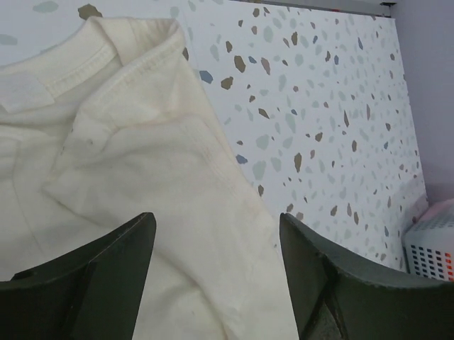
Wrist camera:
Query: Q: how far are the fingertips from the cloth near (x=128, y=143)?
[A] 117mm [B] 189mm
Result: A
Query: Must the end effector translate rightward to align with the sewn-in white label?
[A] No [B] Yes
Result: A
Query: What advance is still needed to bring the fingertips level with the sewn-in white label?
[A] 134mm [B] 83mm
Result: B
